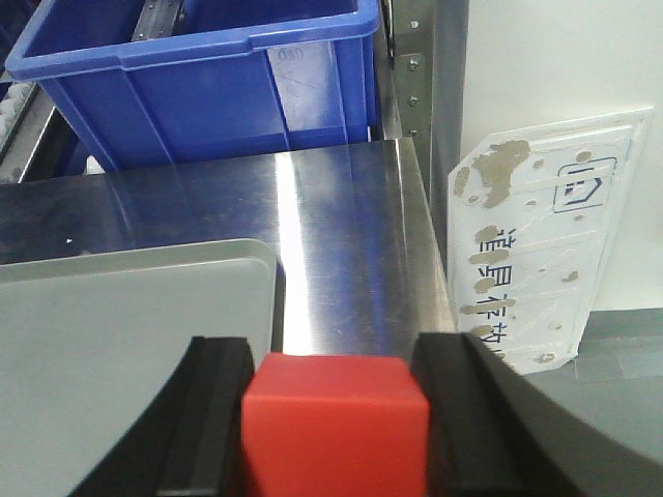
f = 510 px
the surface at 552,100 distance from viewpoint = 762 millimeters
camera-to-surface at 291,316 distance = 402 millimeters
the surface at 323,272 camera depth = 430 millimeters
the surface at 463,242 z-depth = 919 millimeters
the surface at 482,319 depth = 1064 millimeters
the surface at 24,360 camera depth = 408 millimeters
